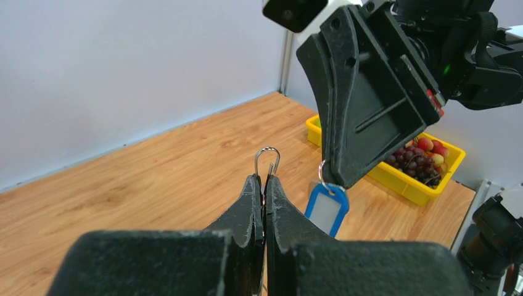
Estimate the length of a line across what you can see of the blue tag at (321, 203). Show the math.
Actual size: about 2.1 cm
Endpoints: (310, 197), (344, 216)
Size in pixels = sqrt((344 - 310)^2 + (216 - 197)^2) = 39 px
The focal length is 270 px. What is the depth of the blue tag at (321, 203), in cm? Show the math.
Depth = focal length * actual size / size in pixels = 270 * 2.1 / 39 = 14.5 cm
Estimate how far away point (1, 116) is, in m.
0.508
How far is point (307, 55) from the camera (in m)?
0.204
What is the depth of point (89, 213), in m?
0.518
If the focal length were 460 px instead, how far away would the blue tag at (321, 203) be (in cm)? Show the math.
Depth = focal length * actual size / size in pixels = 460 * 2.1 / 39 = 24.8 cm
